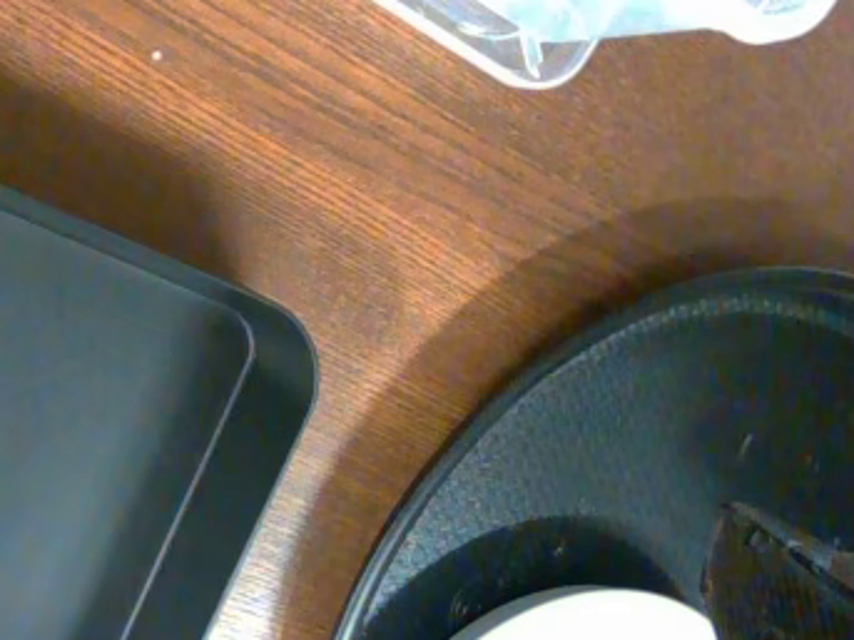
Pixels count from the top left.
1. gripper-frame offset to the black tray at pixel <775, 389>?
You'd move 19 centimeters to the right, 12 centimeters down and 21 centimeters forward.
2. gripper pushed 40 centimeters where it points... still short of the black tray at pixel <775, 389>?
Nope
